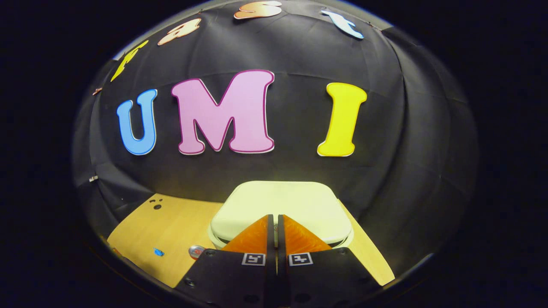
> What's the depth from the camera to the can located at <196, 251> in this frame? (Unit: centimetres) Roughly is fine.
Close to 25 cm.
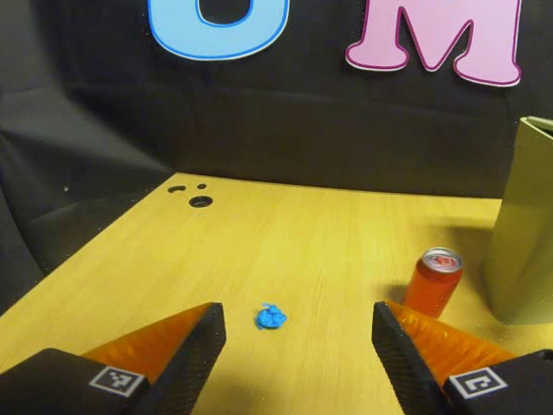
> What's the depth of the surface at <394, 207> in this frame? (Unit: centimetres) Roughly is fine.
Close to 67 cm.
